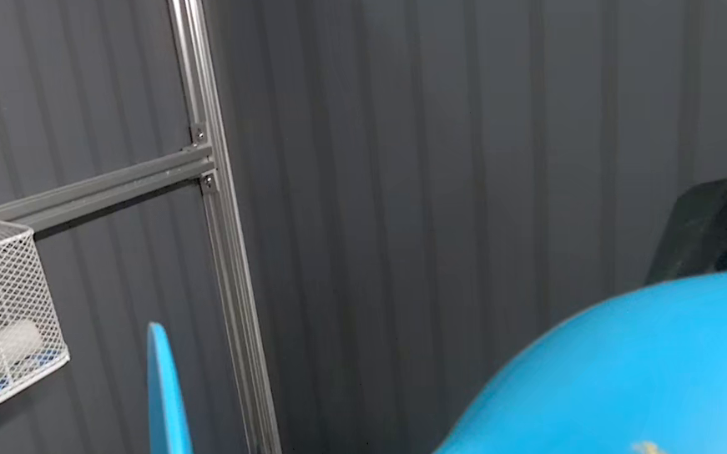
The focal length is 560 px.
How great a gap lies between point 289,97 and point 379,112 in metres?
0.12

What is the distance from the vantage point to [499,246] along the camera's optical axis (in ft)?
2.27

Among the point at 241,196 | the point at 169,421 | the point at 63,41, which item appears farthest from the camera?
the point at 241,196

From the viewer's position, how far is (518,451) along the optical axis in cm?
11.4

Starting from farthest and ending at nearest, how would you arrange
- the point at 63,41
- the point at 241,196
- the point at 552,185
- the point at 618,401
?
1. the point at 241,196
2. the point at 552,185
3. the point at 63,41
4. the point at 618,401

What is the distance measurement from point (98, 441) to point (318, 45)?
51.2 cm

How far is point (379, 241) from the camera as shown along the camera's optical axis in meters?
0.74

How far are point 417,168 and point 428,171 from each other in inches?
0.49

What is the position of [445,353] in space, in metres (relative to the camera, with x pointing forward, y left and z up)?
(0.748, -0.093, -0.151)

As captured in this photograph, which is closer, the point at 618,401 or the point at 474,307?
the point at 618,401

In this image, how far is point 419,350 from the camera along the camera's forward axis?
76.0 cm

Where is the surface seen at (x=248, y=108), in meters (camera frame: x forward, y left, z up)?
(0.760, 0.157, 0.147)

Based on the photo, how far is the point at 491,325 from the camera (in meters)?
0.72

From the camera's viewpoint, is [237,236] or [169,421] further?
[237,236]

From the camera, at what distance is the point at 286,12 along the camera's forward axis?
711 millimetres

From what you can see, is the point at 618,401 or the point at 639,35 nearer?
the point at 618,401

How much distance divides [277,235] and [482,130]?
0.938 feet

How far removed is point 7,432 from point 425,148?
1.760 ft

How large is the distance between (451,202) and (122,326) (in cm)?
40.7

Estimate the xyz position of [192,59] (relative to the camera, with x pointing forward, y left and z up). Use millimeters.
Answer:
(748, 231, 209)

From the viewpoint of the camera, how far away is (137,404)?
0.65 meters

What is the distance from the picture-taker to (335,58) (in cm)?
70.3

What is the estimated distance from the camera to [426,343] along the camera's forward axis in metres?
0.75
